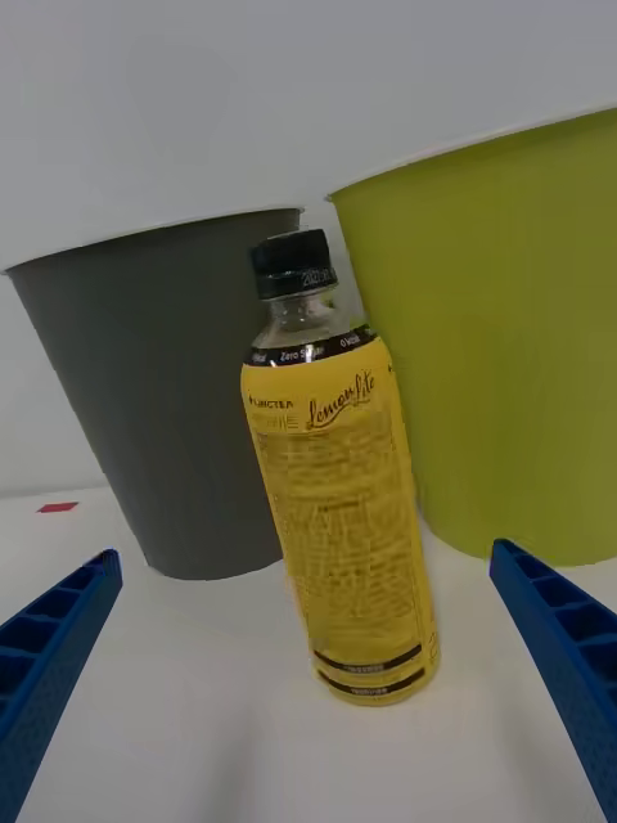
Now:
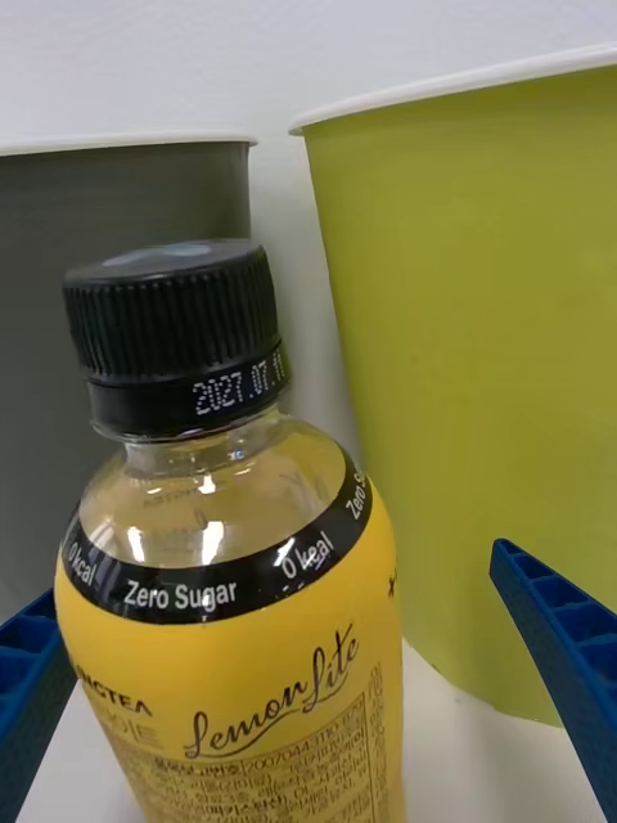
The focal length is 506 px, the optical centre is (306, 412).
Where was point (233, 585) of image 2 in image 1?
[321, 348]
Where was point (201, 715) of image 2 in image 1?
[312, 401]
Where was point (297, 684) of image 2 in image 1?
[350, 389]
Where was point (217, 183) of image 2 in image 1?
[285, 230]
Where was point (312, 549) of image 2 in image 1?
[351, 338]
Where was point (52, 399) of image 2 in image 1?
[197, 355]
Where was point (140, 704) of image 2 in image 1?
[288, 402]
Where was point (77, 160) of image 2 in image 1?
[218, 219]
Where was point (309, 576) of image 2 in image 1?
[350, 347]
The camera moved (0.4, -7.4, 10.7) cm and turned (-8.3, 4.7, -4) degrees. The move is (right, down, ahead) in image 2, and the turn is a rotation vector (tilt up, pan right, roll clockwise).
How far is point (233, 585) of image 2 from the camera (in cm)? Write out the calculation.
Same point in image 1: (321, 348)
Lens distortion: small
Without the rotation = (321, 348) rotated by (8.3, -4.7, 4) degrees = (286, 271)
Shift in y = 271 − 585 = -314 px
Pixels from centre = 271 − 412 = -141 px
Depth = (focal length × move down − pixels from centre × move ahead) ÷ shift = (506 × (-7.4) − (-141) × 10.7) ÷ (-314) = (-3744.4 − (-1508.7)) ÷ (-314) = -2235.7 ÷ (-314) = 7.1 cm
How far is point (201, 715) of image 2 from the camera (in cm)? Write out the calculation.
Same point in image 1: (312, 401)
Lens distortion: small
Without the rotation = (312, 401) rotated by (8.3, -4.7, 4) degrees = (274, 326)
Shift in y = 326 − 715 = -389 px
Pixels from centre = 326 − 412 = -86 px
Depth = (focal length × move down − pixels from centre × move ahead) ÷ shift = (506 × (-7.4) − (-86) × 10.7) ÷ (-389) = (-3744.4 − (-920.2)) ÷ (-389) = -2824.2 ÷ (-389) = 7.3 cm
